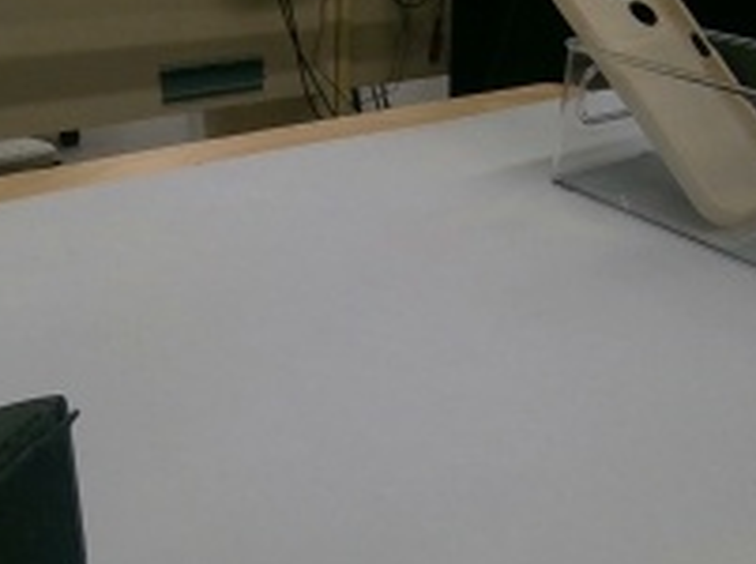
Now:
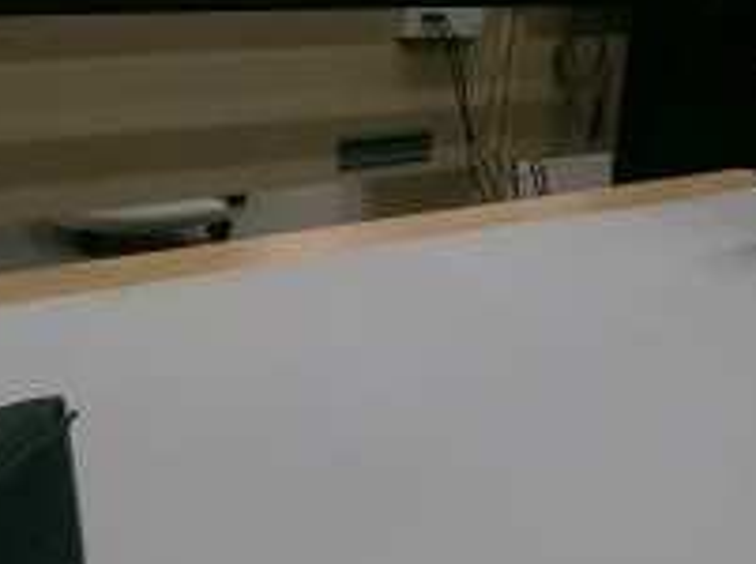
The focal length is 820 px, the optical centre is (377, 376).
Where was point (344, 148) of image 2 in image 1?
[166, 79]
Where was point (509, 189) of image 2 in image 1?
[350, 117]
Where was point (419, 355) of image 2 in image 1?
[113, 311]
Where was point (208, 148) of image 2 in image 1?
[9, 82]
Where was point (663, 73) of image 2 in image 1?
out of view
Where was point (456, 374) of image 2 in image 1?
[152, 331]
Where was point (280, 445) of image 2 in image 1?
out of view
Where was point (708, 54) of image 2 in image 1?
out of view
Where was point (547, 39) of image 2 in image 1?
out of view
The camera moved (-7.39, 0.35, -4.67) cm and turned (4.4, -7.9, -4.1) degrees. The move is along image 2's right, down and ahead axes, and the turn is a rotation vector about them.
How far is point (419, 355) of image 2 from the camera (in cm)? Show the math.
In image 1: (113, 311)
Lens distortion: small
With the camera's turn undone = (113, 311) rotated by (-4.4, 7.9, 4.1) degrees = (237, 361)
Shift in x = 237 - 419 = -182 px
Pixels from centre = 237 - 377 = -140 px
Depth = (focal length × move right - pixels from centre × move ahead) / shift = (820 × (-7.39) - (-140) × (-4.67)) / (-182) = (-6059.8 - 653.8) / (-182) = -6713.6 / (-182) = 36.9 cm
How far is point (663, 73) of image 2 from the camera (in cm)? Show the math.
In image 1: out of view, so can't triangulate
Estimated depth ≈ 141.9 cm
